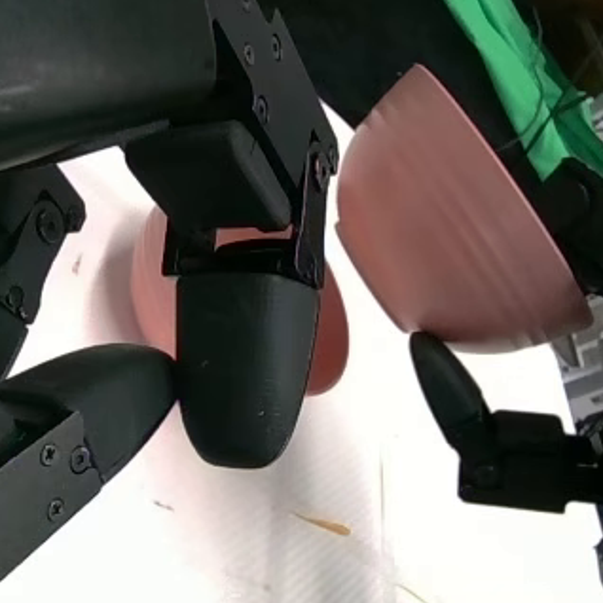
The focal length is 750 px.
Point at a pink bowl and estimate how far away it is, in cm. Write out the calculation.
Pixel: (450, 245)
Edge pixels: (366, 121), (517, 347)
Span in pixels = √((517 − 366)² + (347 − 121)²) = 272 px
Physical span ≈ 9.4 cm
Distance from the camera = focal length × physical span / span in pixels = 750 × 9.4 / 272 = 25.9 cm
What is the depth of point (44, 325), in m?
0.31
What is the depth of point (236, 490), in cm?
35.0
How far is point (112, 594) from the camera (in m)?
0.28
